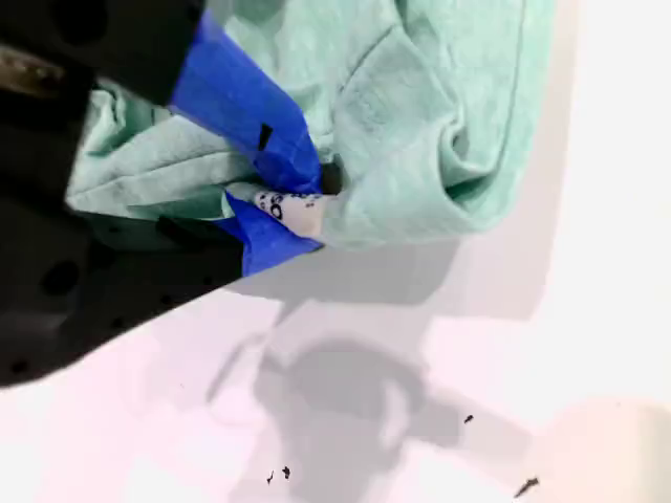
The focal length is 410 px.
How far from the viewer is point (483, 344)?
11.1 cm

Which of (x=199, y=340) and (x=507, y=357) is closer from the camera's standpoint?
(x=507, y=357)

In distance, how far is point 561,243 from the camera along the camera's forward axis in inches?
4.09

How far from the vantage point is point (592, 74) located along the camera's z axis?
0.342 ft

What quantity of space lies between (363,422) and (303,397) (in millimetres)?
24

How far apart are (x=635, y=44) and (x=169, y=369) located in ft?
0.64

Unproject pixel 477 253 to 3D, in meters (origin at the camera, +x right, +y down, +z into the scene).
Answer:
(0.039, -0.001, 0.115)

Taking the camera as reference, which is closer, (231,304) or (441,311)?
(441,311)

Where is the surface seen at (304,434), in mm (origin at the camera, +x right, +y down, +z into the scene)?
(-11, 60, 138)

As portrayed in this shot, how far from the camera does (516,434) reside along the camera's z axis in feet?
0.34

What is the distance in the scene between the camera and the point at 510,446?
4.12 inches

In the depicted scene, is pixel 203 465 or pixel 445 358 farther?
pixel 203 465

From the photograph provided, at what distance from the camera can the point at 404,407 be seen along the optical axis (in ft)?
0.40

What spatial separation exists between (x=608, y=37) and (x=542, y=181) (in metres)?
0.04

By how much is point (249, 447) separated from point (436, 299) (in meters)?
0.09

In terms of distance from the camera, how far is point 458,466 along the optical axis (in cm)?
11.0

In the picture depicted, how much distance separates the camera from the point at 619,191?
0.323 feet

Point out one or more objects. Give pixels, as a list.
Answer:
- bench (607,313)
- T-shirt (419,115)
